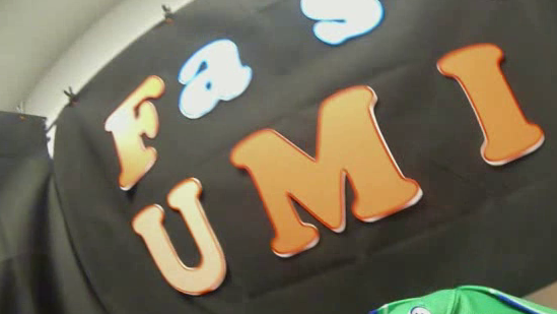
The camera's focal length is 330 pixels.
In camera coordinates, point (257, 206) has a depth of 79.2 cm.
As the crow flies, point (222, 180) to point (347, 116) is 36.0 cm.
Along the camera's viewing axis, point (226, 192) is 83.9 cm out.
Weighing point (347, 116) against point (222, 180) for camera distance, the nearer is point (347, 116).
From the lens, point (217, 214) is about 83.9 cm away.
Point (532, 55) sits 59.0 cm from the camera.
The distance of point (532, 55) from point (217, 214) is about 89.7 cm.
